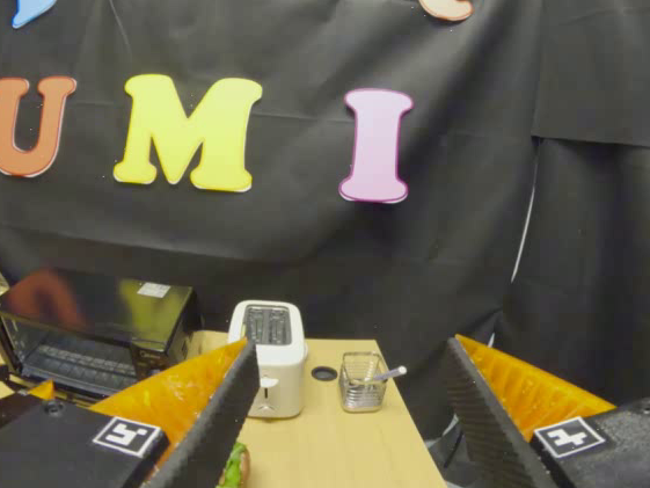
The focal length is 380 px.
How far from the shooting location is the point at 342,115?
83.6 centimetres

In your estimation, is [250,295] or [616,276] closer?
[616,276]

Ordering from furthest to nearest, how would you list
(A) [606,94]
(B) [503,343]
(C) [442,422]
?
(C) [442,422] > (B) [503,343] > (A) [606,94]

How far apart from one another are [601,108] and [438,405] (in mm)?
1115

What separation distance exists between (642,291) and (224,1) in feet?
4.042

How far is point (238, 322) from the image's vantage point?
0.643 meters

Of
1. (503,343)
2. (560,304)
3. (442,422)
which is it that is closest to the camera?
(560,304)

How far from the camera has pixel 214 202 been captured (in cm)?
85.7

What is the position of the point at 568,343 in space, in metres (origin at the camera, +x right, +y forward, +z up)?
(0.581, 0.739, -0.296)

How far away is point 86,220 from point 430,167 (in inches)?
35.36

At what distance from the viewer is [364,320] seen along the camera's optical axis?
0.976m

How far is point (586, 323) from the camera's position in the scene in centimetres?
69.3

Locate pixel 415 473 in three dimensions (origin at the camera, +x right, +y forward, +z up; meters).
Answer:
(0.134, 0.473, -0.418)

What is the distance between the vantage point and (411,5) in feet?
2.557

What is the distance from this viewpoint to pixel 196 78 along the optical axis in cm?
77.8

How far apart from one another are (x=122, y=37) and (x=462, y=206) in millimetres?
1026

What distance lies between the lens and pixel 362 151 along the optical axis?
2.798ft

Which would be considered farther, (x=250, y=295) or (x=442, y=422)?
(x=442, y=422)

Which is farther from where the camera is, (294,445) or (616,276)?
(616,276)

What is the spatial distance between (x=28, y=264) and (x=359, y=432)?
974 millimetres

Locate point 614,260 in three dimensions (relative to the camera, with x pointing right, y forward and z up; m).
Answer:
(0.627, 0.635, -0.063)

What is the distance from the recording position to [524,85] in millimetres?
847

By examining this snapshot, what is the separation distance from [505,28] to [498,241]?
0.708 meters
